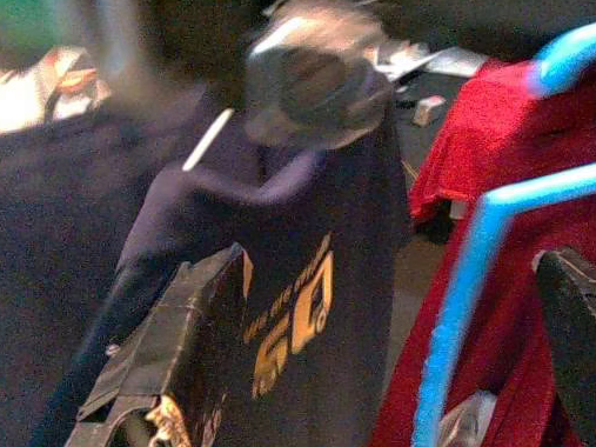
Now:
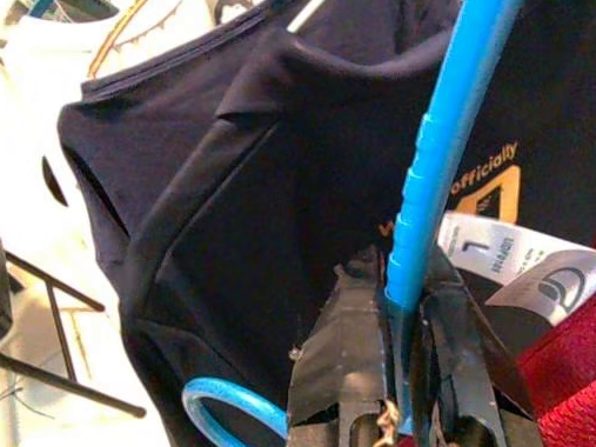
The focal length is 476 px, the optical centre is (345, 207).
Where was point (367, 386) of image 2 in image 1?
moved
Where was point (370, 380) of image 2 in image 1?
moved
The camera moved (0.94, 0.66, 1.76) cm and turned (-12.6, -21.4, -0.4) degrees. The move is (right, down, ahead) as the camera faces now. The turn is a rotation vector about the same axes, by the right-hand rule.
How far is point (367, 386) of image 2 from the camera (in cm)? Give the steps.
Match in image 1: it moved, so can't triangulate
Depth by eye ≈ 6.3 cm
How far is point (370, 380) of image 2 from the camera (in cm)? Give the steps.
Match in image 1: it moved, so can't triangulate
Depth by eye ≈ 6.4 cm
